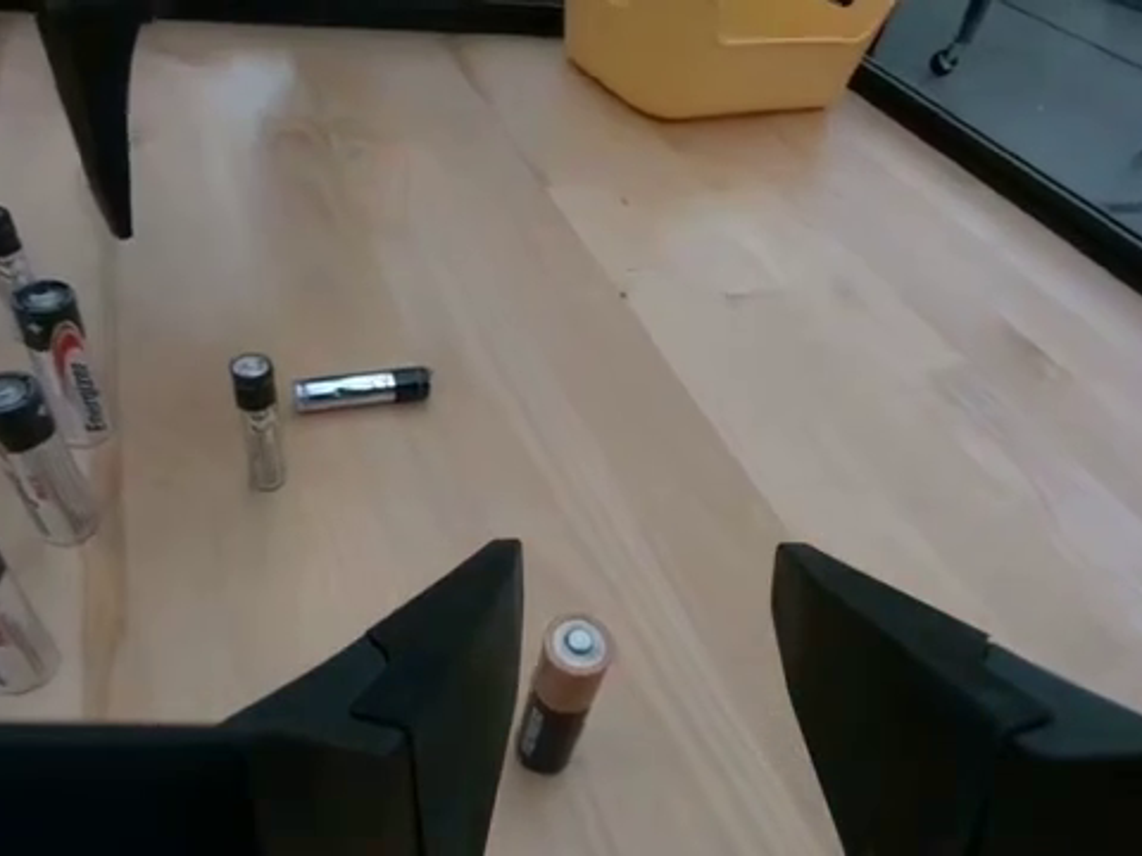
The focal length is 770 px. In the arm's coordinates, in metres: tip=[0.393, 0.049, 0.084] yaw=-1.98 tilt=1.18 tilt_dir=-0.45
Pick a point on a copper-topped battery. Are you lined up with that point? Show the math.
Copper-topped battery: pixel (557, 690)
Where the gripper would land, going straight down: (580, 819)
Offset right in the picture: about -0.009 m
Offset up in the picture: about 0.009 m
Picture right, in the arm's axes = (cos(yaw), sin(yaw)) = (cos(-1.98), sin(-1.98)) = (-0.398, -0.917)
Picture up, in the arm's axes = (-sin(yaw), cos(yaw)) = (0.917, -0.398)
Move = offset right * picture right + offset up * picture up = -0.009 * (-0.398, -0.917) + 0.009 * (0.917, -0.398) = (0.012, 0.005) m
Target = tip + move = (0.393, 0.049) + (0.012, 0.005) = (0.405, 0.054) m
Distance to move = sqrt(0.012^2 + 0.005^2) = 0.013 m
Lined up (within 0.02 m)? 0.013 < 0.02, so yes
